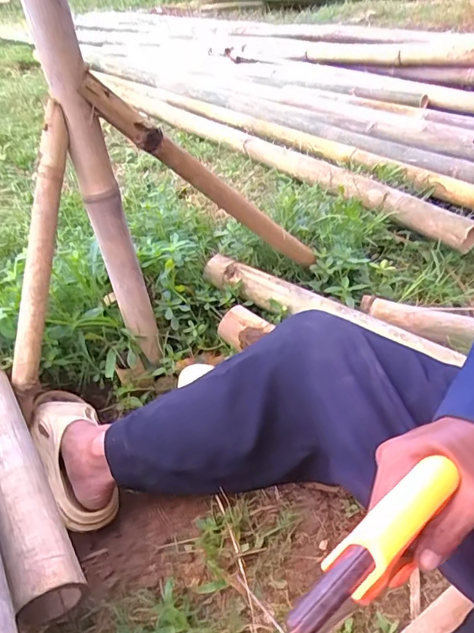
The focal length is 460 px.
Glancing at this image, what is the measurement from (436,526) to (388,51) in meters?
1.858

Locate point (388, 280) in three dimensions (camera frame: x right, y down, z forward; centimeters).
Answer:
(32.8, -7.7, 100.4)

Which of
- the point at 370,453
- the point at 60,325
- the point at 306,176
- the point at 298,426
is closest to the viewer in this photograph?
the point at 370,453

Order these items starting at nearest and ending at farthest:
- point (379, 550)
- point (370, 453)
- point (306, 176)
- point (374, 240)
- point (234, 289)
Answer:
point (379, 550) → point (370, 453) → point (234, 289) → point (374, 240) → point (306, 176)

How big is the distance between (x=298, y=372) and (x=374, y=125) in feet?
3.922

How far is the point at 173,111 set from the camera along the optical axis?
1713mm

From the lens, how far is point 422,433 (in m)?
0.333

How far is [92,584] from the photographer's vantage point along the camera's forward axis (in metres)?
0.644

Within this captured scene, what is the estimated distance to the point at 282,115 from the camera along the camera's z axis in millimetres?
1498

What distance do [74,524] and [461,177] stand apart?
1161 mm

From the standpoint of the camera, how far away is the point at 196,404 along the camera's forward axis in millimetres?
609

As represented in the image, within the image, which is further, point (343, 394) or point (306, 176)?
point (306, 176)

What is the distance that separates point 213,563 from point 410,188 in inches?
39.98

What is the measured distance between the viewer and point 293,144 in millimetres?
1451

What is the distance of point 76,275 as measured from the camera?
916 millimetres

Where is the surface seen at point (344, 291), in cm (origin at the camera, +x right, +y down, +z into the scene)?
(21.5, -4.9, 92.8)

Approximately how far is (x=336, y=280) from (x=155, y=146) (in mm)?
463

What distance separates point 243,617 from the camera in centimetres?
59.3

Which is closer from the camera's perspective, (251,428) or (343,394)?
(343,394)

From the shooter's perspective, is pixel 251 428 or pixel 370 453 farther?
pixel 251 428

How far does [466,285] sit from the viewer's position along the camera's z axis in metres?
1.076

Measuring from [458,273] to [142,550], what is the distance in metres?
0.861

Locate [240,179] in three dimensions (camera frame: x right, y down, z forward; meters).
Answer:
(0.010, -0.404, 1.374)
